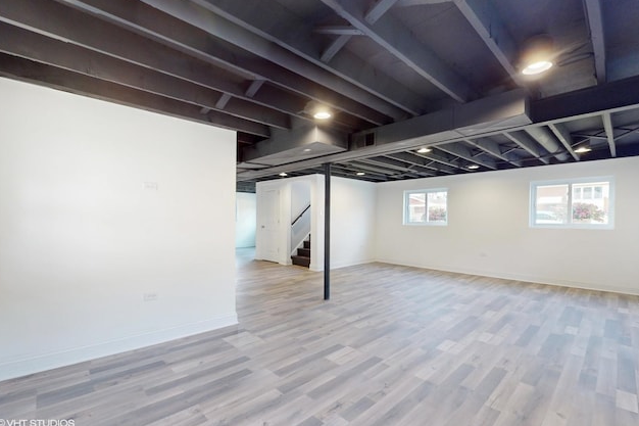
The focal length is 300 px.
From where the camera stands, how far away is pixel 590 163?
5.61 metres

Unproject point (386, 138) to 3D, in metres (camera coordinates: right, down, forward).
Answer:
(0.81, -0.90, 3.60)

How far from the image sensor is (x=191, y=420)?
199 centimetres

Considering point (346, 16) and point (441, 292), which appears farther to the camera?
point (441, 292)

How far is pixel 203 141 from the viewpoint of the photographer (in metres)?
3.57

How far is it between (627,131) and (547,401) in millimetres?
4111

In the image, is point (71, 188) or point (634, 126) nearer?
point (71, 188)

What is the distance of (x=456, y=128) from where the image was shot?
3.03m

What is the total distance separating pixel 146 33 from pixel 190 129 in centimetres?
152

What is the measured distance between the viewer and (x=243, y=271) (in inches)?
285

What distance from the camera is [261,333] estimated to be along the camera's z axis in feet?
11.4

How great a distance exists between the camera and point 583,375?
261cm

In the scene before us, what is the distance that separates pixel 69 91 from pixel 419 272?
7.03 m

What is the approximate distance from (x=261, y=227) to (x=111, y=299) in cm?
619

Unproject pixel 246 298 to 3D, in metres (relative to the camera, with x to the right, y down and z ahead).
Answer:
(-1.20, 1.41, 4.89)

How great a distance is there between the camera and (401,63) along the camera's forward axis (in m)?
2.49

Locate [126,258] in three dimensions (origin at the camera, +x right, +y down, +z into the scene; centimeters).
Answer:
(-197, 47, 303)

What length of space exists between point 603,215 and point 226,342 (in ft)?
22.8

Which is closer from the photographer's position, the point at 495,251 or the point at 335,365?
the point at 335,365

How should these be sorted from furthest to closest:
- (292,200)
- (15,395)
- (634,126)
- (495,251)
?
1. (292,200)
2. (495,251)
3. (634,126)
4. (15,395)

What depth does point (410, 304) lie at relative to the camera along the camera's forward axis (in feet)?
15.1

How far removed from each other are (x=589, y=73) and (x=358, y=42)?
2.01 metres

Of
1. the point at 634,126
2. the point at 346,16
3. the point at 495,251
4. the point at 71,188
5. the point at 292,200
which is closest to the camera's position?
the point at 346,16
